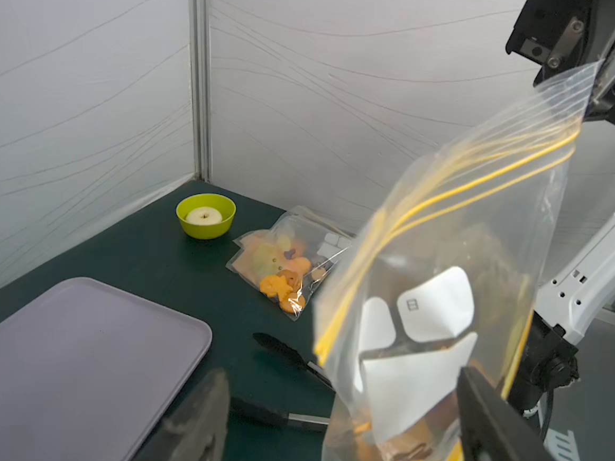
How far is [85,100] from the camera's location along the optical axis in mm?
634

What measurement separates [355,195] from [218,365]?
447mm

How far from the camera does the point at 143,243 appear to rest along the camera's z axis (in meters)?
0.717

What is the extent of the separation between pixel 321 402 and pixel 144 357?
9.69 inches

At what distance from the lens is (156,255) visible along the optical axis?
695 mm

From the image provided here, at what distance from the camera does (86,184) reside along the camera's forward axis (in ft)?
2.278

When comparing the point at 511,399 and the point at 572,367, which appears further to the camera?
the point at 511,399

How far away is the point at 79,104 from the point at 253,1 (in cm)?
38.1

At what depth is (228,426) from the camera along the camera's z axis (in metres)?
0.466

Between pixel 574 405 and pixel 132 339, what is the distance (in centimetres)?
64.5

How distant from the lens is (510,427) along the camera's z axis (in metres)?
0.073

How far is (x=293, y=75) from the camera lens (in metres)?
0.754

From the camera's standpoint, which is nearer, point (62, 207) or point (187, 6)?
point (62, 207)

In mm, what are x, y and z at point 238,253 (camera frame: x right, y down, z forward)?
(-127, 37, 706)

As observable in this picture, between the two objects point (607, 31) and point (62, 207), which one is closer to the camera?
point (607, 31)

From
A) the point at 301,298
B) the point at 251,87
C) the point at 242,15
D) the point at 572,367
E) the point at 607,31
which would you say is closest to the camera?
the point at 607,31

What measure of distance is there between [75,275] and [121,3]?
444mm

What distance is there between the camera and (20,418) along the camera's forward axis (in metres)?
0.458

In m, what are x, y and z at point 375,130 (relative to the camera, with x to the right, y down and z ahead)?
(0.146, -0.200, 0.728)

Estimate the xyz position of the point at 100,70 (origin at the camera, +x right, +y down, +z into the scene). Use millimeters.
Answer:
(-358, -266, 639)

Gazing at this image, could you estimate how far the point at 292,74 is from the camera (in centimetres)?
75.6

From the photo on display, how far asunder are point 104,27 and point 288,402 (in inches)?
25.09

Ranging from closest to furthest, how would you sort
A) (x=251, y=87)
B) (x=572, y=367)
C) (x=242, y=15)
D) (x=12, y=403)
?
(x=572, y=367)
(x=12, y=403)
(x=242, y=15)
(x=251, y=87)
